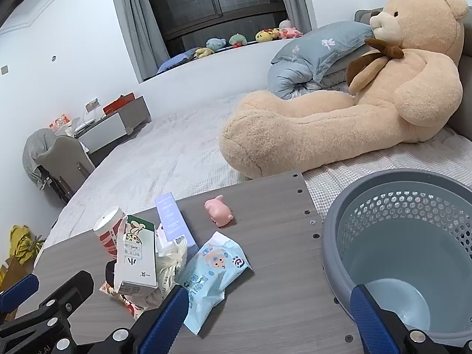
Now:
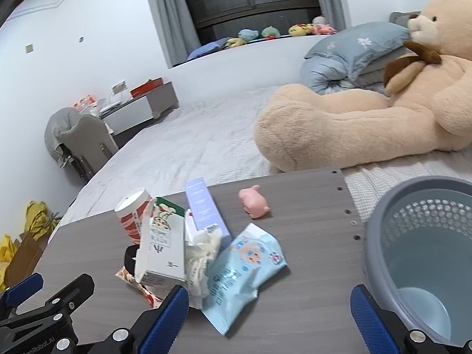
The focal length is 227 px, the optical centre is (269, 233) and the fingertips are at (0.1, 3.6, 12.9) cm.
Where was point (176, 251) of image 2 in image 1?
[148, 262]
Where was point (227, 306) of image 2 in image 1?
[197, 308]
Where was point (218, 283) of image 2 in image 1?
[188, 288]
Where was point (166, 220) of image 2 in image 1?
[137, 236]
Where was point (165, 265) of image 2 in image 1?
[139, 275]
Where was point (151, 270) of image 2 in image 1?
[127, 280]
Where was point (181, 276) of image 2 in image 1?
[154, 284]
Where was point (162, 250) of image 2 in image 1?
[135, 262]
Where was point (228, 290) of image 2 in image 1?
[197, 294]
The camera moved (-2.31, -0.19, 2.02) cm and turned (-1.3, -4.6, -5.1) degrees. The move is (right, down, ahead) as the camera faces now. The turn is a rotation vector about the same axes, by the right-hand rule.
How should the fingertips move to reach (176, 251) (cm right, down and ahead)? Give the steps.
Match in image 1: (148, 262)
Lens distortion: too large to triangulate
Depth ≈ 18.8 cm
Right of the camera ≈ -8.2 cm
Down from the camera ≈ 1.6 cm
Offset = (right, down, depth) − fingertips = (-8.2, 1.6, 18.8) − (0.1, 3.6, 12.9) = (-8.3, -2.0, 5.9) cm
Between the fingers? no
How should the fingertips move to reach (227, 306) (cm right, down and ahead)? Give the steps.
Match in image 1: (197, 308)
Lens distortion: too large to triangulate
Depth ≈ 20.0 cm
Right of the camera ≈ -3.9 cm
Down from the camera ≈ 6.7 cm
Offset = (right, down, depth) − fingertips = (-3.9, 6.7, 20.0) − (0.1, 3.6, 12.9) = (-4.0, 3.1, 7.1) cm
Between the fingers? no
